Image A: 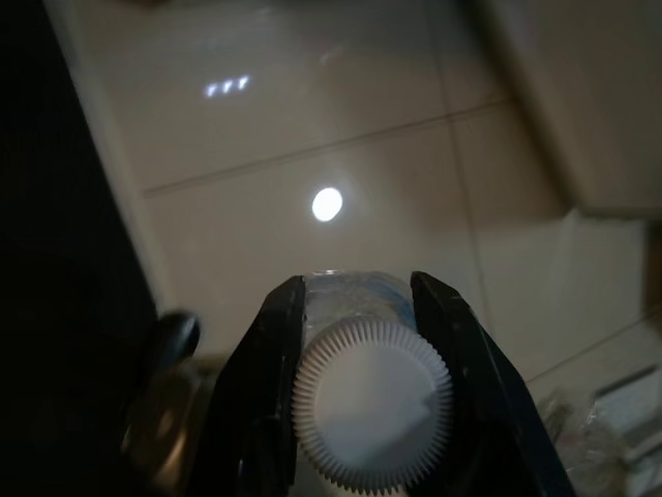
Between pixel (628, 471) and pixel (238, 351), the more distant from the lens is pixel (628, 471).
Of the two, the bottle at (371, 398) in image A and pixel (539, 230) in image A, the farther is pixel (539, 230) in image A.
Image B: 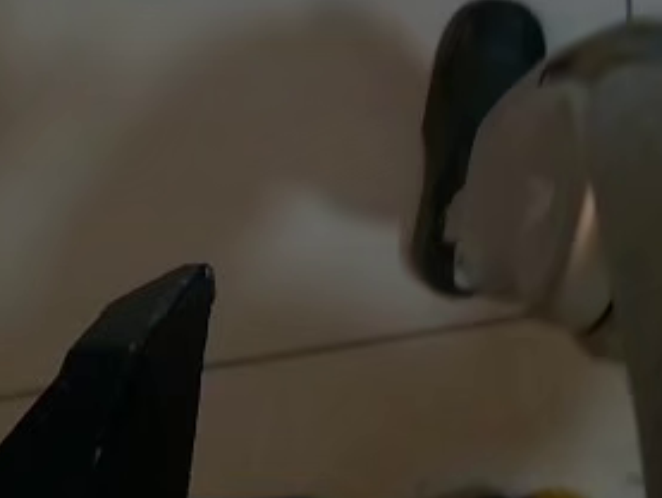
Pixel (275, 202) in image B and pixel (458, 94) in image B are 13.5 centimetres apart.
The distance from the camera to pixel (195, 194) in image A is 56.0 centimetres.
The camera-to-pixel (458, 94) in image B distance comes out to 58.3 centimetres.
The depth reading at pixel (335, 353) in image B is 66.0 centimetres.
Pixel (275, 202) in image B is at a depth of 62.5 centimetres.
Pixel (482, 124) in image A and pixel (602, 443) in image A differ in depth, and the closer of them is pixel (482, 124) in image A.
